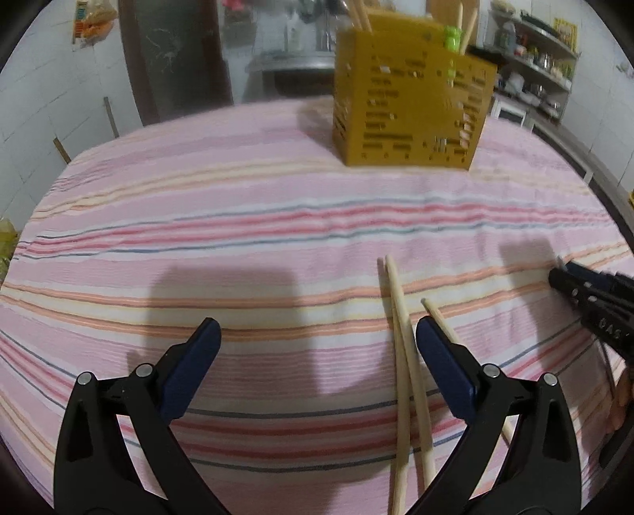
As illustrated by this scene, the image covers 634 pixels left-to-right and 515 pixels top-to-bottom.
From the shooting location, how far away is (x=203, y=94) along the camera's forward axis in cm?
114.9

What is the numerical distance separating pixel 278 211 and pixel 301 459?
0.517 feet

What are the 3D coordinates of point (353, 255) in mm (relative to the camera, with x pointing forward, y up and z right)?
(153, -2, 23)

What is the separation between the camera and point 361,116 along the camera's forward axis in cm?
18.3

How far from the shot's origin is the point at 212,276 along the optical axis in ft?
0.467

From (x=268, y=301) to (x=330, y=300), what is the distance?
35mm

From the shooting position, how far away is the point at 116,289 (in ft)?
0.429

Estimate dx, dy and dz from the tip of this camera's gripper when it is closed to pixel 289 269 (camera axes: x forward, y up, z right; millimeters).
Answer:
(16, 25, -16)

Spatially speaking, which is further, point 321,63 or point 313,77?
point 313,77

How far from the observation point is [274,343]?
119 mm

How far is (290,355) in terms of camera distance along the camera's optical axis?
4.52 inches

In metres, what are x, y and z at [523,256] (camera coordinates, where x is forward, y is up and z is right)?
(0.151, -0.004, 0.173)

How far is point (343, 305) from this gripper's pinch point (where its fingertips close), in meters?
0.016

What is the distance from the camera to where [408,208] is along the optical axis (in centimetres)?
17.9

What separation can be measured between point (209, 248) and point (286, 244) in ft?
0.176

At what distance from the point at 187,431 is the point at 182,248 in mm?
120

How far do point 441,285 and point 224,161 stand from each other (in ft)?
0.719

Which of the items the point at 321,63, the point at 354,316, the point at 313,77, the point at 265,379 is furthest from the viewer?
the point at 313,77

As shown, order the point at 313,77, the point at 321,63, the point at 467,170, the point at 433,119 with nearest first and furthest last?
the point at 433,119 → the point at 467,170 → the point at 321,63 → the point at 313,77

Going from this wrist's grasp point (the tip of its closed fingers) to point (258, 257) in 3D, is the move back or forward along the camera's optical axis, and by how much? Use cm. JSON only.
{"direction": "forward", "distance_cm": 2.1}

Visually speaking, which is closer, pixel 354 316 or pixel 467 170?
pixel 354 316

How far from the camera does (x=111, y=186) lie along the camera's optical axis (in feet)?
0.678

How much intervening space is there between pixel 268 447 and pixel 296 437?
14 mm

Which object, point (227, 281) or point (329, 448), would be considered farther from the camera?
point (227, 281)

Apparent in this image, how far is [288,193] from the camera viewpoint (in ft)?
0.622

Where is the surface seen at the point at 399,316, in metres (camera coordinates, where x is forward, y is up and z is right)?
(0.125, -0.034, 0.045)

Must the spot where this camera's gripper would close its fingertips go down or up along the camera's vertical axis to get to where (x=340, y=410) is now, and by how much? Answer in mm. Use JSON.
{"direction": "down", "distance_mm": 39}
